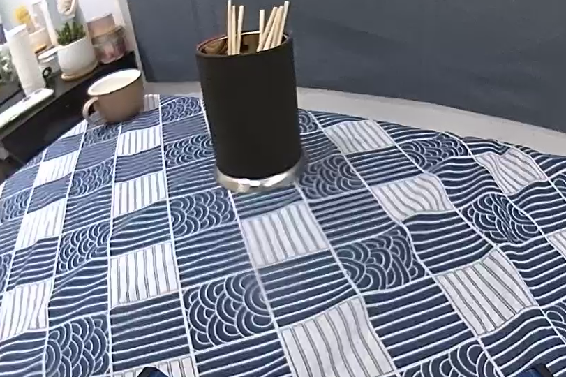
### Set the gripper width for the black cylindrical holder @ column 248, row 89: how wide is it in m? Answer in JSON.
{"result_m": 0.100}

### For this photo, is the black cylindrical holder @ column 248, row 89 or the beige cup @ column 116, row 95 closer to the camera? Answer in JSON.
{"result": "black cylindrical holder"}

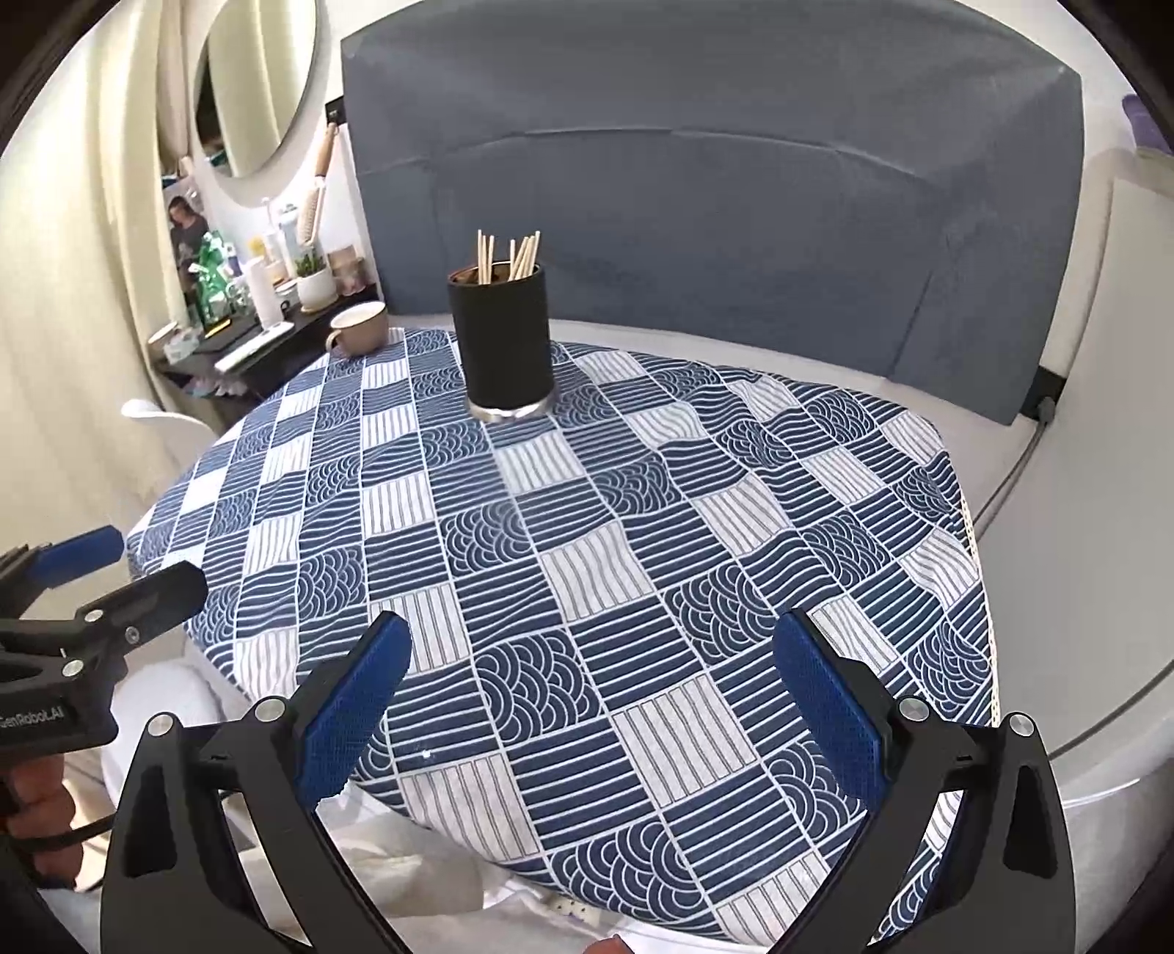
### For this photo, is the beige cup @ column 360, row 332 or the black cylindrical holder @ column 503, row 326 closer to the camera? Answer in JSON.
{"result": "black cylindrical holder"}

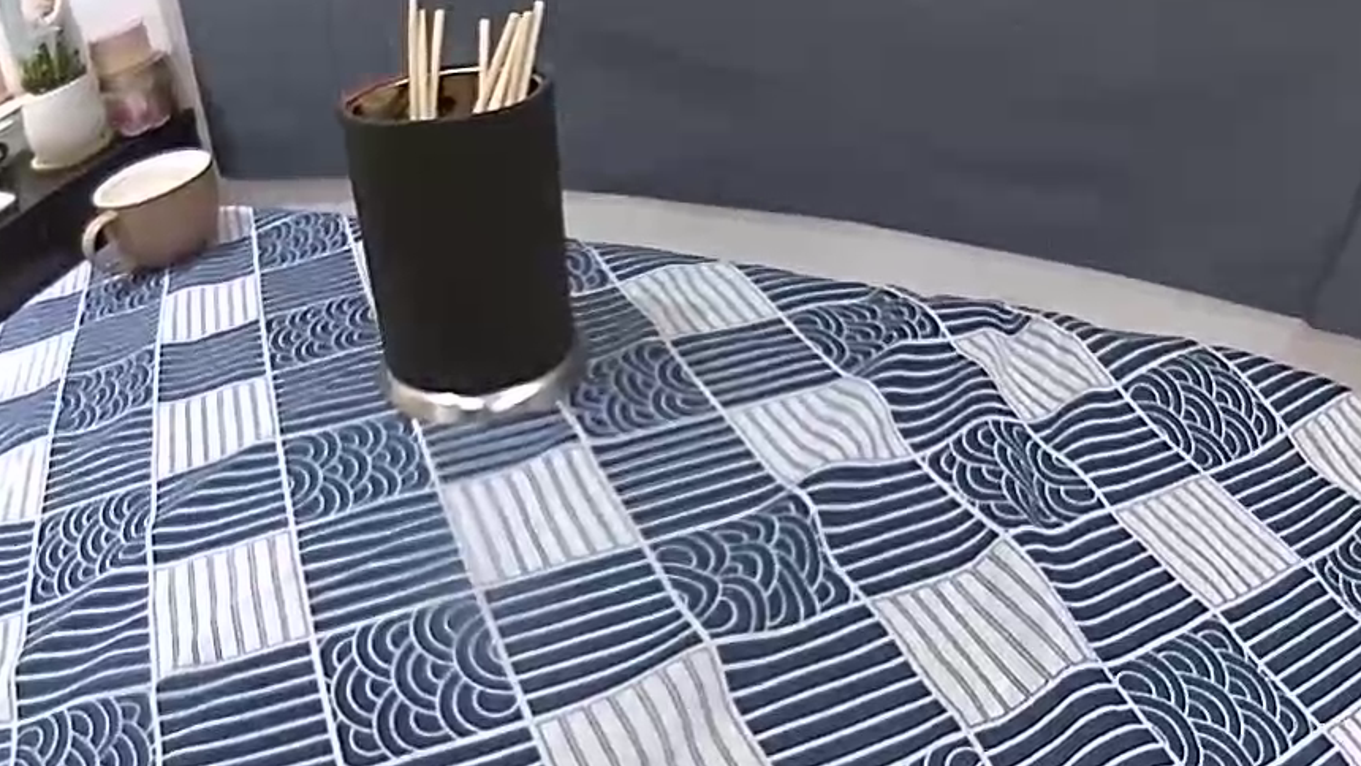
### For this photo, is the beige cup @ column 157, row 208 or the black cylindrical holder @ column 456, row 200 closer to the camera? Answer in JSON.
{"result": "black cylindrical holder"}

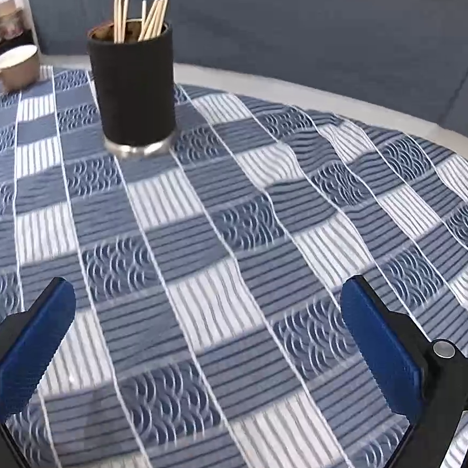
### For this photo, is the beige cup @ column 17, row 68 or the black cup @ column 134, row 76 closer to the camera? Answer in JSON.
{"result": "black cup"}

